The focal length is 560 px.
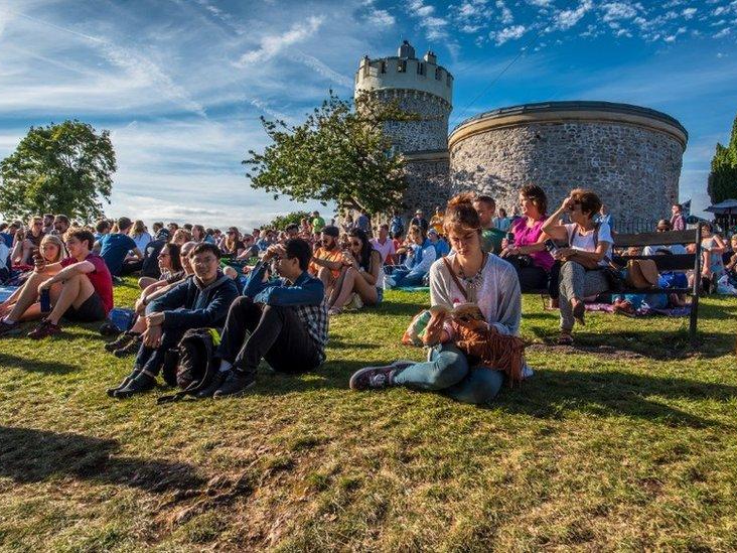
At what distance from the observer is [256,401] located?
4.27m

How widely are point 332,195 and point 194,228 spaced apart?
16.1m

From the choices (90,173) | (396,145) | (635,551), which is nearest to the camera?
(635,551)

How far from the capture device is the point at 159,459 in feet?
11.1

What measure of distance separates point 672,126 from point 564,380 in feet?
73.0

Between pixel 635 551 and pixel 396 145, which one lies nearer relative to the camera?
pixel 635 551

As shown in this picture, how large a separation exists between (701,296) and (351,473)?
8.59 metres

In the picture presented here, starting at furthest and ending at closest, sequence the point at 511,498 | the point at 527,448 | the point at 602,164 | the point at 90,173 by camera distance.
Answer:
the point at 90,173 → the point at 602,164 → the point at 527,448 → the point at 511,498

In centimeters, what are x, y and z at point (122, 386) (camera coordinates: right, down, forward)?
(-209, 93, 479)

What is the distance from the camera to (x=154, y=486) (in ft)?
10.0

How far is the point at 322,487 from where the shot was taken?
287 cm

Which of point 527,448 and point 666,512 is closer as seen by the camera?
point 666,512

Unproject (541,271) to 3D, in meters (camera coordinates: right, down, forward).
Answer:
(1.89, -0.06, 6.01)

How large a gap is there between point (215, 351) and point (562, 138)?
20.2 m

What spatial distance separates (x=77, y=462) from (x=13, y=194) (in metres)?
52.2

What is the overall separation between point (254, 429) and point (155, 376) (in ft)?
5.23

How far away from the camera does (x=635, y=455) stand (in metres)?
2.95

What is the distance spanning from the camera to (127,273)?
13108mm

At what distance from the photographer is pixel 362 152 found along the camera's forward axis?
30651 millimetres

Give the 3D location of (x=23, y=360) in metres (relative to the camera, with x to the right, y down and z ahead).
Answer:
(-3.73, 0.91, 6.15)

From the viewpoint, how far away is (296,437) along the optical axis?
137 inches

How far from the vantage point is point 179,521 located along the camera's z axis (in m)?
2.70

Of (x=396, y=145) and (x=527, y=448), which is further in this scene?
(x=396, y=145)
